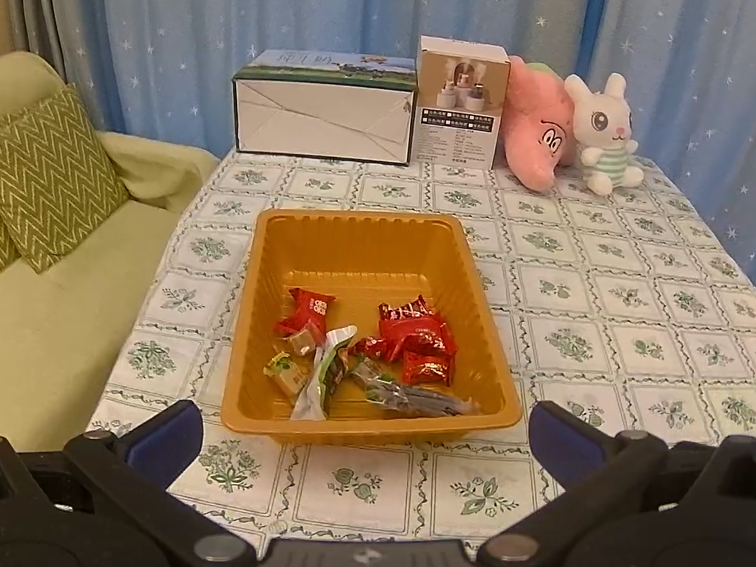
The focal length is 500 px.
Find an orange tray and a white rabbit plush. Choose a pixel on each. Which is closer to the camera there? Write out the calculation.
Orange tray: at (362, 258), depth ≈ 54.7 cm
White rabbit plush: at (600, 116), depth ≈ 68.0 cm
Comparison: 54.7 < 68.0
Answer: orange tray
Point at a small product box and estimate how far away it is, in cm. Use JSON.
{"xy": [463, 80], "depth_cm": 68.8}
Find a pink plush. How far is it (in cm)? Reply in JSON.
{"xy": [537, 116], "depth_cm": 72.8}
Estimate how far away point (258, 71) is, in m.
0.714
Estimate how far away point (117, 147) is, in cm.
121.0
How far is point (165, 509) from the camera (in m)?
0.068
